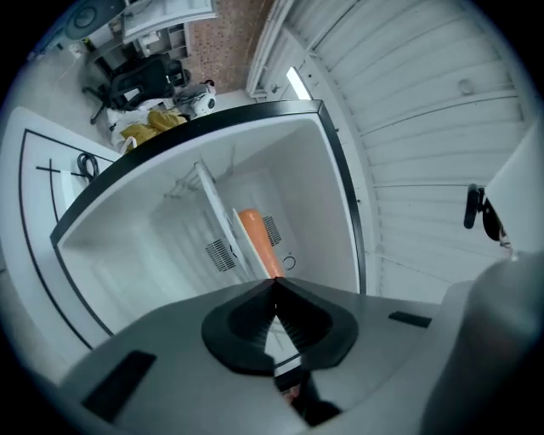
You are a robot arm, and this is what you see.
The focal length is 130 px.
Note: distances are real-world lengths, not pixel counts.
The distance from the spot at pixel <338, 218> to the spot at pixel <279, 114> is 16.0 centimeters.
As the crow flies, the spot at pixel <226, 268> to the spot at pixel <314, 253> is 23.2 centimeters.
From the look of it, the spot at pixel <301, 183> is 22.0 centimeters from the camera.
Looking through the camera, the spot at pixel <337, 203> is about 17.1 centimeters away.
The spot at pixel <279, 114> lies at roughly 11.8 centimeters from the camera.
